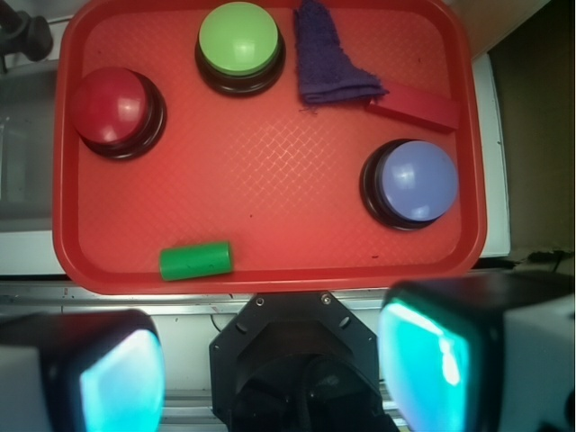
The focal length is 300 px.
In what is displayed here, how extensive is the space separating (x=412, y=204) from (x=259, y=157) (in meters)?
0.147

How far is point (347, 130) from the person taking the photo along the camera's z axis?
0.966 ft

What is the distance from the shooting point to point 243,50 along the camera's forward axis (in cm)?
26.0

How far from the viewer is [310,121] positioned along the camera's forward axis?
11.56 inches

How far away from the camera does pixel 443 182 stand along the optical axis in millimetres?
259

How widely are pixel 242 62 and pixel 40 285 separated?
29.2 centimetres

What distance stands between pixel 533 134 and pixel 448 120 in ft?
0.278

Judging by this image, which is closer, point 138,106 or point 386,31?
point 138,106

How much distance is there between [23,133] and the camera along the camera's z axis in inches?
11.24

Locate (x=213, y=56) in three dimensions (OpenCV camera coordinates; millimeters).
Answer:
(-53, -147, 260)

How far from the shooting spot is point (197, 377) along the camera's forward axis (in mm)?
282

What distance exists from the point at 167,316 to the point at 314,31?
0.311 metres

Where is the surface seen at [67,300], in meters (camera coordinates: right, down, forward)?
(-0.204, 0.079, 0.282)

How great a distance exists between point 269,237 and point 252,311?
0.071 meters

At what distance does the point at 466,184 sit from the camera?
0.291 metres

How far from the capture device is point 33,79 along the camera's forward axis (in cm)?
28.7

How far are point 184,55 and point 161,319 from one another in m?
0.264

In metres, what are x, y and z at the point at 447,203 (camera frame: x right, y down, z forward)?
(0.156, -0.015, 0.261)

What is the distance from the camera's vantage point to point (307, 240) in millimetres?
290
